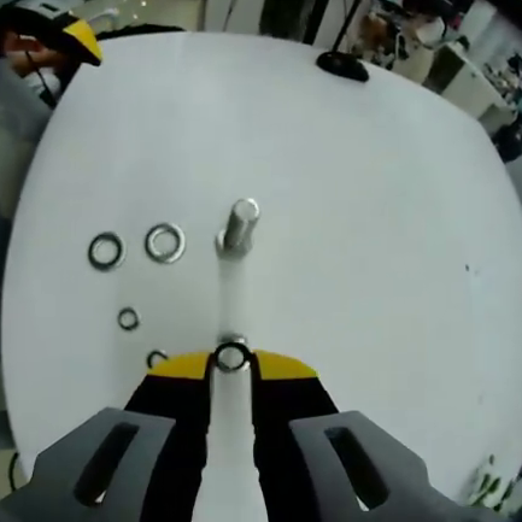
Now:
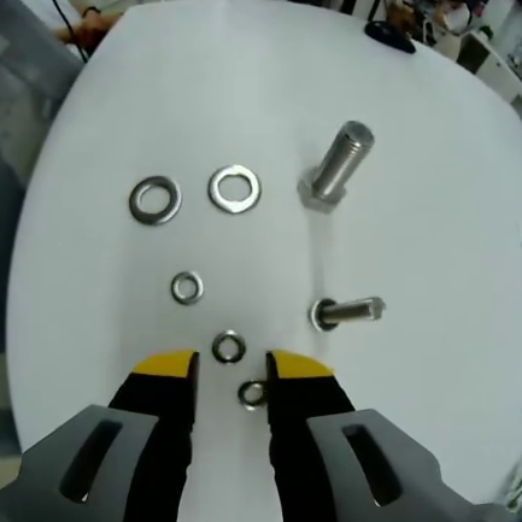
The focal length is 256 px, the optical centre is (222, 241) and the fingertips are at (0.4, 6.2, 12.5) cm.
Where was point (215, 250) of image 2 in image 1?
[149, 290]
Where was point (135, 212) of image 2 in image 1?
[92, 261]
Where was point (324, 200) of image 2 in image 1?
[235, 251]
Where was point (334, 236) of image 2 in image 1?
[245, 279]
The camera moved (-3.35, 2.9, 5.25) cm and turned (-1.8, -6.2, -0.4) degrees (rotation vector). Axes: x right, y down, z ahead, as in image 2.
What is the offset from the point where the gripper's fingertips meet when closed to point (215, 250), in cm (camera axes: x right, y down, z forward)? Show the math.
Same point in image 1: (149, 290)
Lens distortion: too large to triangulate
Depth ≈ 15.4 cm
Right of the camera = (x - centre x) * depth / focal length = (215 - 222) * 15.4 / 256 = -0.4 cm
Down from the camera = (y - centre y) * depth / focal length = (250 - 241) * 15.4 / 256 = 0.5 cm
From the fingertips = (right, down, depth) - fingertips = (-0.4, 0.5, 15.4) - (0.4, 6.2, 12.5) = (-0.8, -5.7, 2.9) cm
Would closing now pinch that exact spot? no
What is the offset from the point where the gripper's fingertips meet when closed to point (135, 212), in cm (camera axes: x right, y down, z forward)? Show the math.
Same point in image 1: (92, 261)
Lens distortion: too large to triangulate
Depth ≈ 16.1 cm
Right of the camera ≈ -5.7 cm
Down from the camera ≈ -1.9 cm
From the fingertips = (right, down, depth) - fingertips = (-5.7, -1.9, 16.1) - (0.4, 6.2, 12.5) = (-6.1, -8.1, 3.6) cm
Would closing now pinch that exact spot? no
